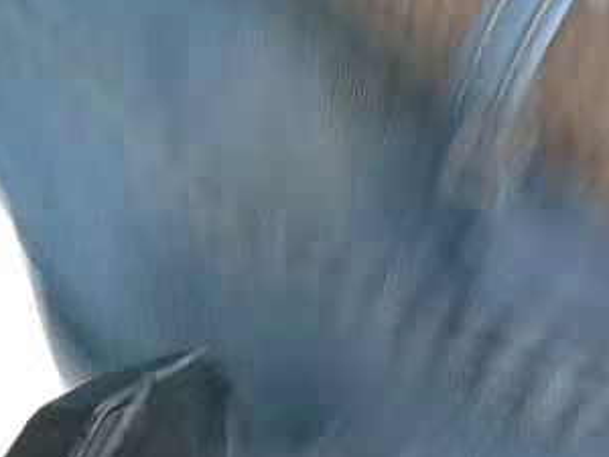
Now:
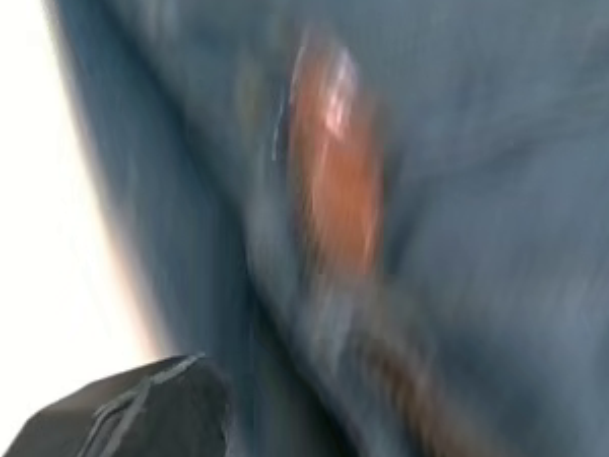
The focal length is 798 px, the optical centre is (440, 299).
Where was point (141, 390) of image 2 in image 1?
on the gripper
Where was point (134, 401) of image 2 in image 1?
on the gripper
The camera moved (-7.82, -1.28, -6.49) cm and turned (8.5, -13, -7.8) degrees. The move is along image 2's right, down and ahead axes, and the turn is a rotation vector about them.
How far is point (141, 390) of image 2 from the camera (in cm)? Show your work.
Same point in image 1: it moves with the camera, so can't triangulate
Depth by eye ≈ 7.8 cm
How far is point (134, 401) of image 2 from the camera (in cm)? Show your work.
Same point in image 1: it moves with the camera, so can't triangulate
Depth by eye ≈ 7.6 cm
